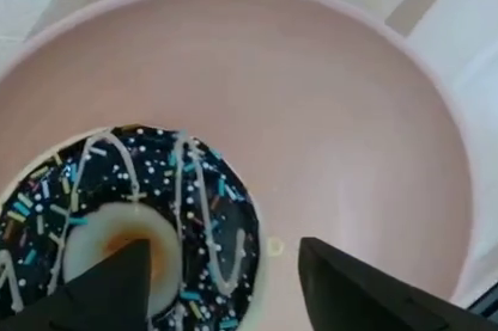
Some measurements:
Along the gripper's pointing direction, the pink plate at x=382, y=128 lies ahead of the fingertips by 4 cm.
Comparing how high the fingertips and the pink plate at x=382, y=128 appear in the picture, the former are lower.
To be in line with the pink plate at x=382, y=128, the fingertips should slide 6 cm right.
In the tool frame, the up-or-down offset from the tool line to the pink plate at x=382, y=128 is 3 cm up.
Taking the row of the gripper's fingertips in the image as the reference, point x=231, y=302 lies below it.
